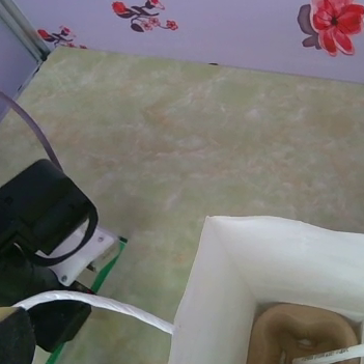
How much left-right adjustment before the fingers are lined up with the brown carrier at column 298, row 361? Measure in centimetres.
right 7.2
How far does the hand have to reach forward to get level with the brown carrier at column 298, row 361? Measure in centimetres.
20.7
